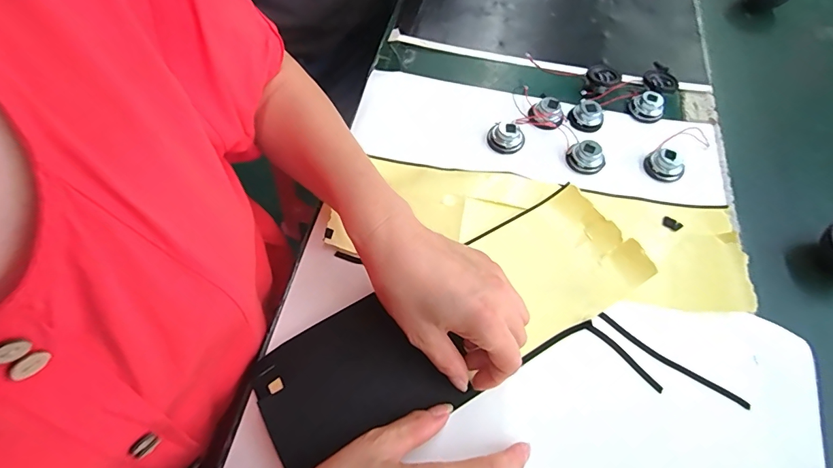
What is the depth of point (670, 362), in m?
0.33
